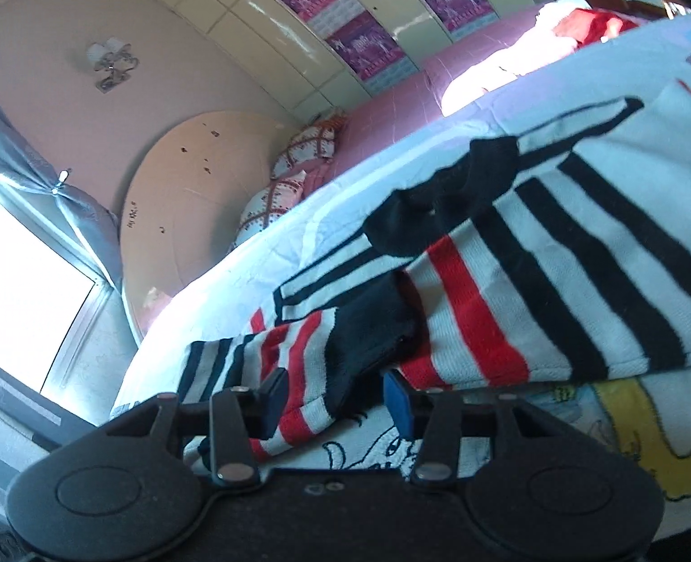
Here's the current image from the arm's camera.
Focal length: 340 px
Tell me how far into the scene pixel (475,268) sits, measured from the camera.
Seen from the camera, pixel (475,268) lies at a depth of 0.6 ft.
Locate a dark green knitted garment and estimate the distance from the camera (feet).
I can't see the dark green knitted garment here.
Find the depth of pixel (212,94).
Seen from the camera, pixel (212,94) lies at a depth of 5.7 ft.
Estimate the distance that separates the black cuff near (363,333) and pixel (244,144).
The direct distance between the black cuff near (363,333) and pixel (244,144) works out to 6.0 ft.
